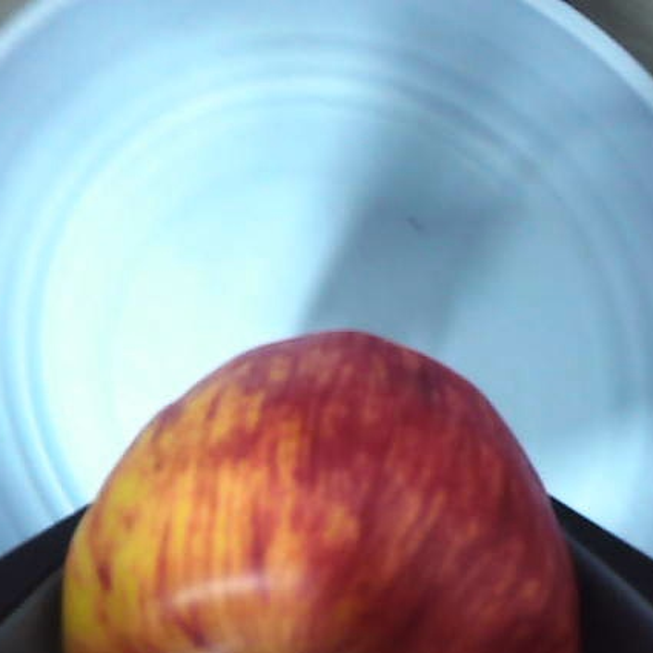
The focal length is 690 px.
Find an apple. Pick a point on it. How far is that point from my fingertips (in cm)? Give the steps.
Where the fingertips would meet: pixel (331, 500), depth ≈ 13.4 cm
Apple: pixel (328, 538), depth ≈ 7.2 cm
Ahead = object depth − fingertip depth = 7.2 − 13.4 = -6.2 cm
Right of the fingertips ≈ 0.0 cm
Down from the fingertips ≈ -0.8 cm
Straight-line distance = √(ahead² + right² + down²) = √((-6.2)² + 0.0² + (-0.8)²) = 6.3 cm
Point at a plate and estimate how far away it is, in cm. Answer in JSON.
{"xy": [335, 215], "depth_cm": 16.6}
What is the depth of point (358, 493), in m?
0.074
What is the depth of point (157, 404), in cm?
18.9
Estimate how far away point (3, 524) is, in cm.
19.1
